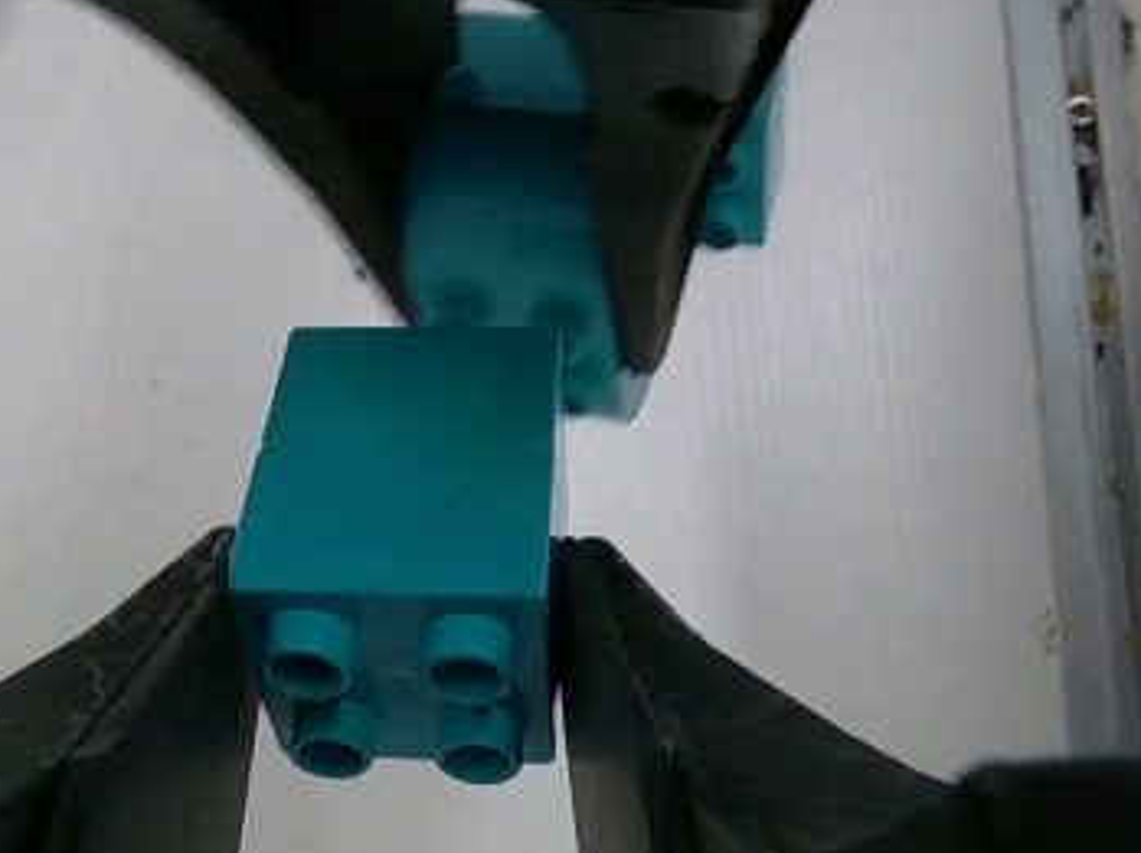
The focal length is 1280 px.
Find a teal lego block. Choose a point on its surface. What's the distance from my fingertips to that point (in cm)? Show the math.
Where the fingertips would meet: at (403, 563), depth: about 14.9 cm
Teal lego block: at (390, 560), depth: about 12.6 cm
Ahead = object depth - fingertip depth = 12.6 - 14.9 = -2.3 cm
Right of the fingertips: about 0.0 cm
Down from the fingertips: about -0.3 cm
Straight-line distance = sqrt(ahead^2 + right^2 + down^2) = sqrt((-2.3)^2 + 0.0^2 + (-0.3)^2) = 2.3 cm
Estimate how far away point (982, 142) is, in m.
0.391
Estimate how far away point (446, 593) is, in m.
0.123
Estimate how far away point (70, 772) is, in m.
0.080
